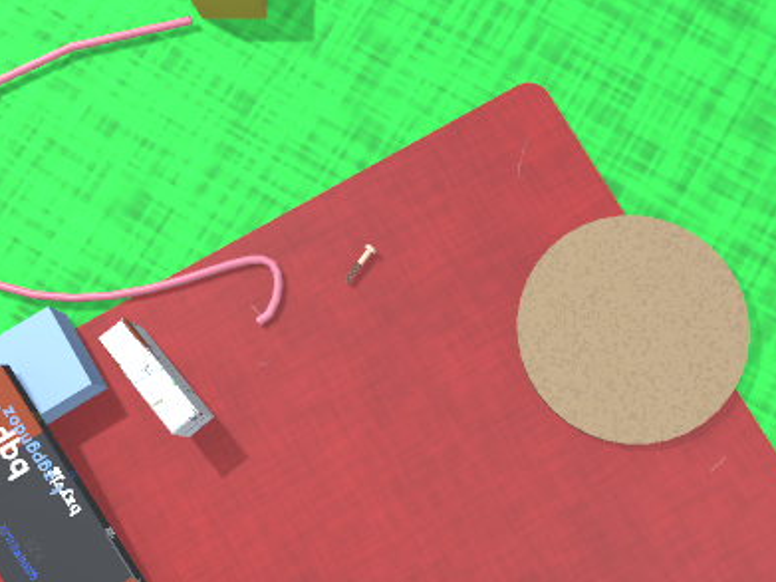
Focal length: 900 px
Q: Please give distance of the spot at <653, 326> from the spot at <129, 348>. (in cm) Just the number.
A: 23
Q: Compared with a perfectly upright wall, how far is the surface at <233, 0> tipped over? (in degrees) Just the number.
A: 0
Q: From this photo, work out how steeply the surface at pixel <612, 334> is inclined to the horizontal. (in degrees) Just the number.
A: 0
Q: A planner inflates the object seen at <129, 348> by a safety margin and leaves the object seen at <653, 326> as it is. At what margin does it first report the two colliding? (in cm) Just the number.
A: 14
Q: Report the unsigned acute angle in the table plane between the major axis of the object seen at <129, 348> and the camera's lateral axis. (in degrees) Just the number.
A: 51
